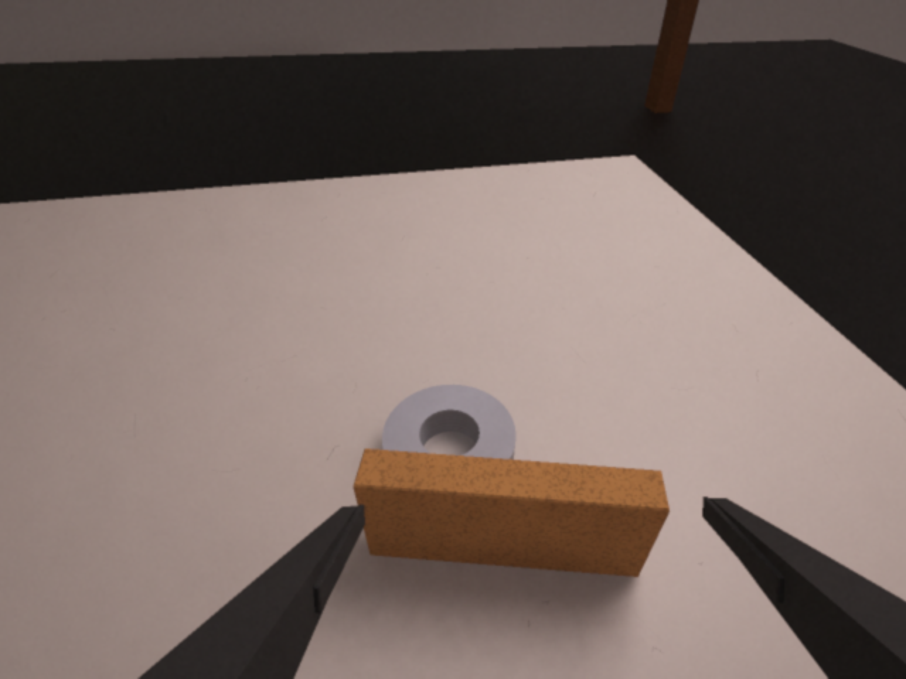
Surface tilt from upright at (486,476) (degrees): 90
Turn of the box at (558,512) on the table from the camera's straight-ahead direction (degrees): 82
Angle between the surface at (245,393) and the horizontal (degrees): 0
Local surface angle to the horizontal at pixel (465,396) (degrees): 0
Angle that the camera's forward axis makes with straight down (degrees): 49
